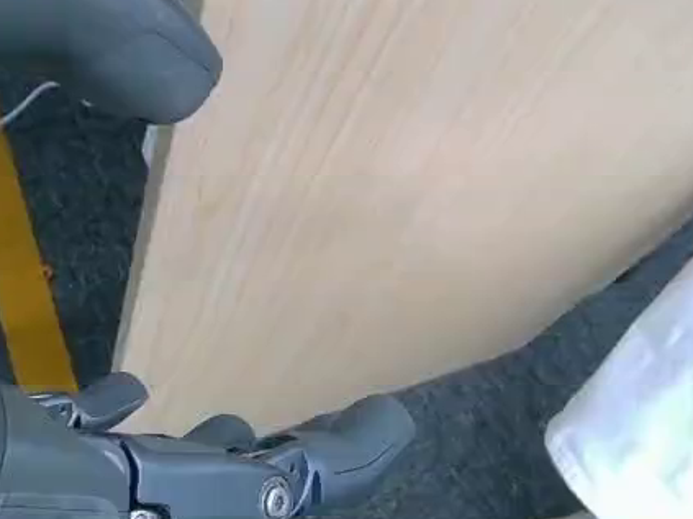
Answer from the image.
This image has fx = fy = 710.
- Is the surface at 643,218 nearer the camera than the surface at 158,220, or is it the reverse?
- It's the surface at 158,220.
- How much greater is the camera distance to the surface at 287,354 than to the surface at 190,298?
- Depth difference is 7 inches.
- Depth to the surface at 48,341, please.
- Around 29 inches.
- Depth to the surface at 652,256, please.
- Its depth is about 46 inches.
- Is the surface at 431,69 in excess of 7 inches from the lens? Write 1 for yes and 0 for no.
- 1
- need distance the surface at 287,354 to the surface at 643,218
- Straight line: 14 inches.
